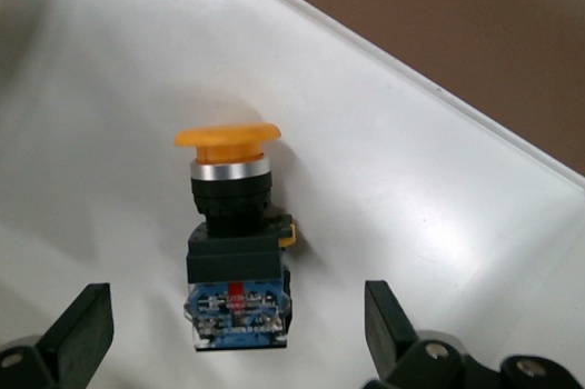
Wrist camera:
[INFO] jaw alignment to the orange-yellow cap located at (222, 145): left by 0.004 m, then up by 0.058 m
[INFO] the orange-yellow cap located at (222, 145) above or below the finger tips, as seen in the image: above
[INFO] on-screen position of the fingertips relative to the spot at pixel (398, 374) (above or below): above
